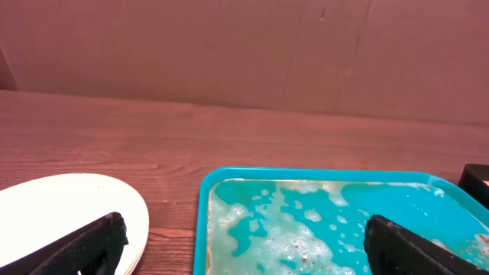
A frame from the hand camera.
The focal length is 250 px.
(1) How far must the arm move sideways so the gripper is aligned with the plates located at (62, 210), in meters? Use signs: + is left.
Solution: 0.213
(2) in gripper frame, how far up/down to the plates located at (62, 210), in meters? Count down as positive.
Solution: 0.130
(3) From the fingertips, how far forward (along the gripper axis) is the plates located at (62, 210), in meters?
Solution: 0.149
